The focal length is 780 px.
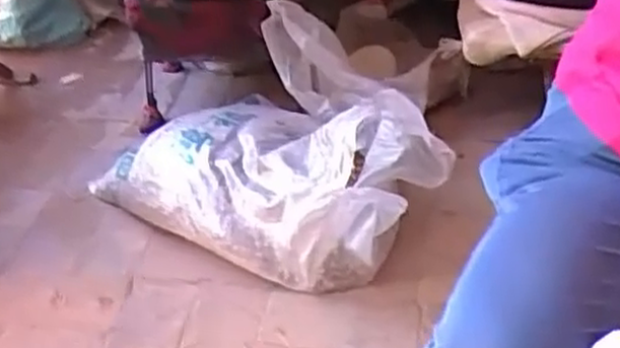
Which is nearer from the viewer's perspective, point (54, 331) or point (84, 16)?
point (54, 331)

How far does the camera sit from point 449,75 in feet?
5.206

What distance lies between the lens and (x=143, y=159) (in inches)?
51.77

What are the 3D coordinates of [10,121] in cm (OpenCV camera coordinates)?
(-63.1, -11.1, 166.1)

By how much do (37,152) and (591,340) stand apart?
124.5 centimetres

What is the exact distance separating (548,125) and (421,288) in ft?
1.757

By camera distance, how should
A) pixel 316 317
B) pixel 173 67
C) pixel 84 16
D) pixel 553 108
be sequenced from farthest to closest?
1. pixel 84 16
2. pixel 173 67
3. pixel 316 317
4. pixel 553 108

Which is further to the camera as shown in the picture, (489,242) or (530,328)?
(489,242)

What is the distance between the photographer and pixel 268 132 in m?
1.332

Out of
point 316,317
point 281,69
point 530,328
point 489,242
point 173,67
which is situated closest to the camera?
point 530,328

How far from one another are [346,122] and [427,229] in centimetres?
28.9

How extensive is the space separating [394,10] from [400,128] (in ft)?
2.693

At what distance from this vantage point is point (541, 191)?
2.436 feet

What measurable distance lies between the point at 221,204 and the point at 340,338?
290 mm

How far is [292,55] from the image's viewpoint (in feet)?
4.537

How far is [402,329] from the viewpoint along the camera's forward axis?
3.776 ft

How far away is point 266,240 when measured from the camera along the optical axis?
48.66 inches

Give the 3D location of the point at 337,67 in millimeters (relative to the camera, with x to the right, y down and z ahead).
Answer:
(46, -180, 1329)

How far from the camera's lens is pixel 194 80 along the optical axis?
67.29 inches

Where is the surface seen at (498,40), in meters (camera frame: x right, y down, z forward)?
(0.342, -0.242, 1.418)

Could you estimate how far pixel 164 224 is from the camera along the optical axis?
1.310 metres

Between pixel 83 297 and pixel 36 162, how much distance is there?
1.414 ft

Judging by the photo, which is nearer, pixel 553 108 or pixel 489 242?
pixel 489 242
